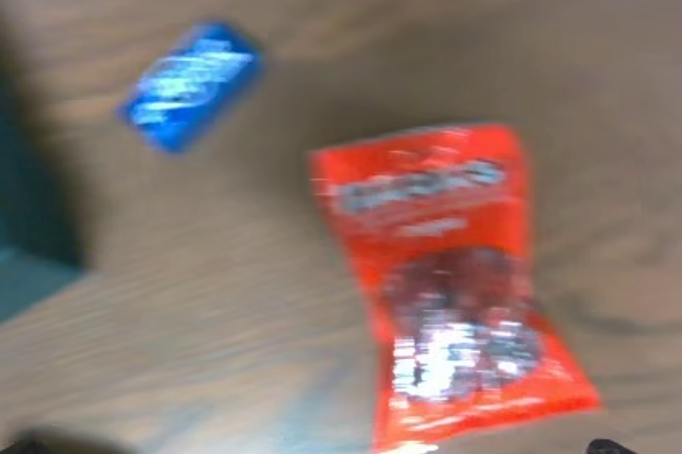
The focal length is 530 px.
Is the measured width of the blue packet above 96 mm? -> no
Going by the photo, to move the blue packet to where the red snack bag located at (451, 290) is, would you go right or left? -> right
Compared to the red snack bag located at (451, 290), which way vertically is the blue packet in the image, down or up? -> up
